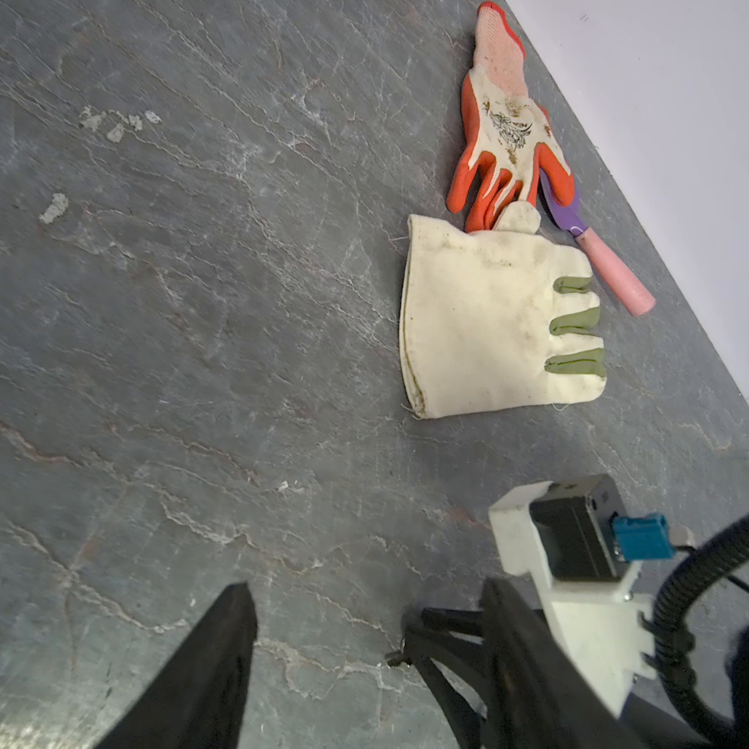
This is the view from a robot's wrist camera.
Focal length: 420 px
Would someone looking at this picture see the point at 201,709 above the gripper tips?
no
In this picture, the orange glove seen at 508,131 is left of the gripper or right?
right
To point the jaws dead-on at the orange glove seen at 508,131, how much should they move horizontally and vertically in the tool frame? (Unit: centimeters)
right: 13.4 cm, then up: 9.6 cm
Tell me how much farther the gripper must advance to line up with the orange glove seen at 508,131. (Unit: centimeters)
approximately 35.2 cm
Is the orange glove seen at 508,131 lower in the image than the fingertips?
no
